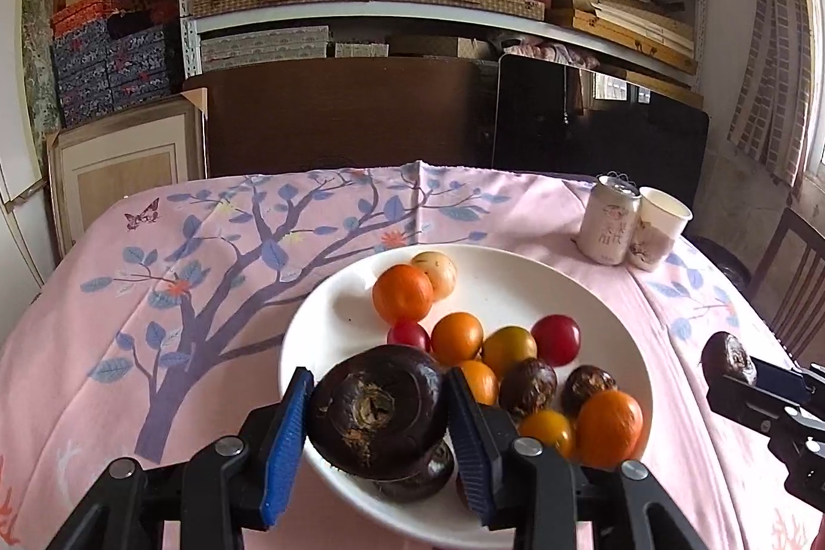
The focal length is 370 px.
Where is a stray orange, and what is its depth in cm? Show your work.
Pixel: (403, 293)
Edge pixels: (372, 296), (433, 290)
Apparent size = √((433 − 372)² + (296 − 290)²) = 61 px
Real size ≈ 4.4 cm
Depth = focal length × real size ÷ apparent size = 370 × 4.4 ÷ 61 = 26.7 cm
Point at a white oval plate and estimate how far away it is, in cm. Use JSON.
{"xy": [503, 288], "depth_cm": 31.5}
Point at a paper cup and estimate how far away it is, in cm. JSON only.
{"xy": [663, 217], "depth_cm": 31.1}
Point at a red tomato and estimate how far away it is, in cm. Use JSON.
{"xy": [556, 334], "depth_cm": 23.3}
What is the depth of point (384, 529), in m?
0.169
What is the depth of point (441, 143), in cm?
105.2
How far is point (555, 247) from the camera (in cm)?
39.2
